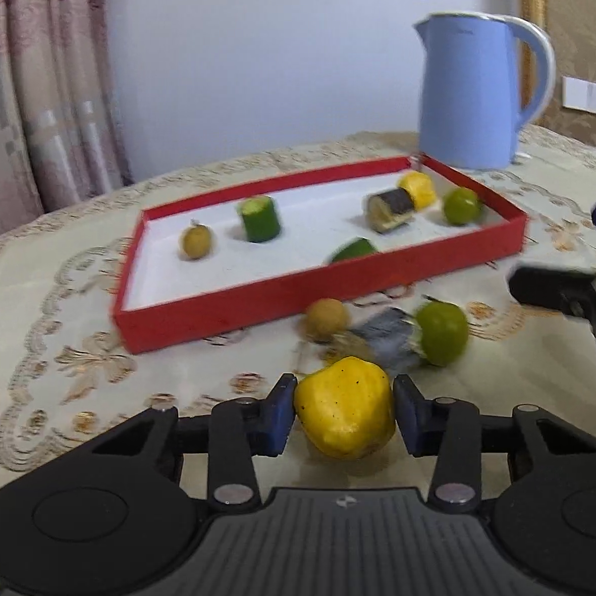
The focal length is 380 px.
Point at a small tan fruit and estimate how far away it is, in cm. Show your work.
Position in the image: (327, 317)
Opposite edges: (303, 335), (344, 306)
Apparent size = sqrt((344 - 303)**2 + (335 - 306)**2) = 50 px
Real size ~ 3.1 cm
Distance from the camera = focal length * real size / apparent size = 380 * 3.1 / 50 = 23.6 cm
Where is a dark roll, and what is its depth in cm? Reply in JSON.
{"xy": [391, 209], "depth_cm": 31.8}
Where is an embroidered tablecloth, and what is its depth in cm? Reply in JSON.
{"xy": [46, 320], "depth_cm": 25.8}
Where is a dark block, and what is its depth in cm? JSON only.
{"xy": [384, 338], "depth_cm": 18.6}
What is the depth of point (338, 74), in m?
1.026
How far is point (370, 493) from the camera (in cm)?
6.2
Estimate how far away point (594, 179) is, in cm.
47.9
